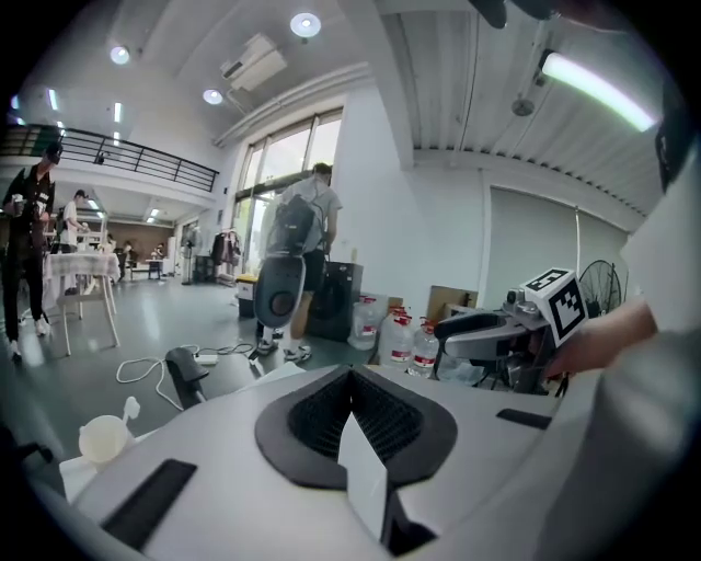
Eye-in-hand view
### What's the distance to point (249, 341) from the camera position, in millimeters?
1463 millimeters

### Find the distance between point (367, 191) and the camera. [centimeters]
236.4 centimeters

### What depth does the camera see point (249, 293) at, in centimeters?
207.1 centimeters

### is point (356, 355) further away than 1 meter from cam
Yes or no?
yes

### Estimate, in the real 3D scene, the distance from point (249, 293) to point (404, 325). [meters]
1.985 meters

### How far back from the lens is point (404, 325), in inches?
54.4 inches

